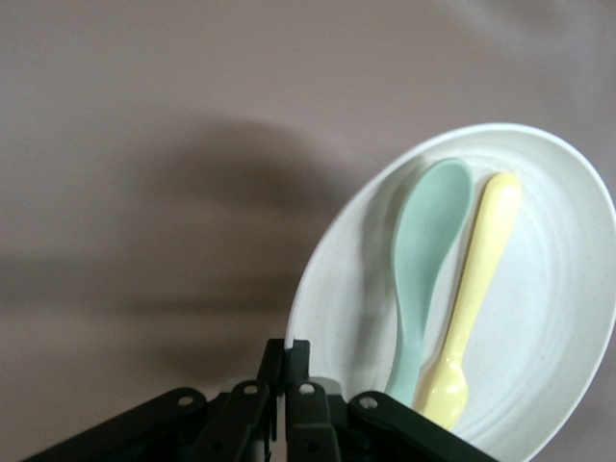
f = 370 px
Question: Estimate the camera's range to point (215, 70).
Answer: 0.244 meters

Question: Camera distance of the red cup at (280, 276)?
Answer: This photo doesn't show any red cup.

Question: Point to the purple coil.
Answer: I don't see the purple coil anywhere in the frame.

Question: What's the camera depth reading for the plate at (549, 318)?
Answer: 0.211 meters

